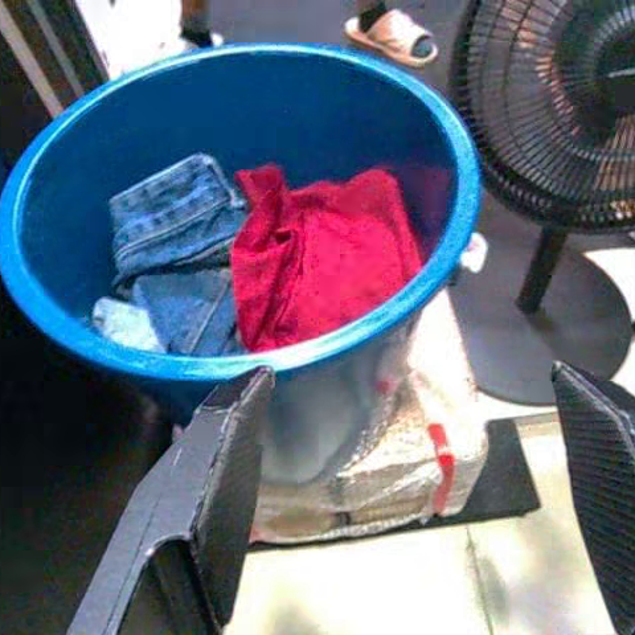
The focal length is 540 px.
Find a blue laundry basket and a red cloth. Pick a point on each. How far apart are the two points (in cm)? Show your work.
Blue laundry basket: pixel (318, 85), depth ≈ 43.2 cm
Red cloth: pixel (323, 250), depth ≈ 43.0 cm
Difference across the image ≈ 13.4 cm
Depth difference = 43.2 - 43.0 = 0.2 cm
Total distance = sqrt(difference across the image^2 + depth difference^2) = sqrt(13.4^2 + 0.2^2) = 13.4 cm
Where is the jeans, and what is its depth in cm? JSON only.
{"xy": [179, 218], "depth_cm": 44.0}
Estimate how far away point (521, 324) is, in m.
0.850
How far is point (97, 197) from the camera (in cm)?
41.9
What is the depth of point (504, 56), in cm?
47.0
